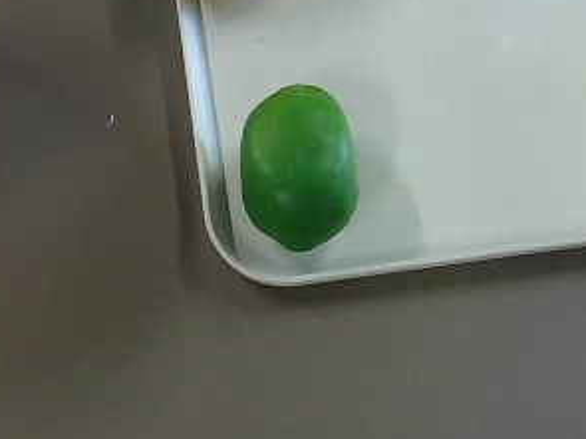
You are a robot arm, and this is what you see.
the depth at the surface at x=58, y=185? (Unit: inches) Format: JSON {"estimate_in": 16.1}
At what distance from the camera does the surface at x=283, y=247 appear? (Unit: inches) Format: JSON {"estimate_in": 15.7}
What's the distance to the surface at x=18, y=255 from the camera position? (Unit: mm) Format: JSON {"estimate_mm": 395}
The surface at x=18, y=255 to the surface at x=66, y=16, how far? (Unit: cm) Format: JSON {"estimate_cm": 12.5}
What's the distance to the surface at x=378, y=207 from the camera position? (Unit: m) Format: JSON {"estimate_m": 0.411}
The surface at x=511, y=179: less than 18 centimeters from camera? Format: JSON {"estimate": false}
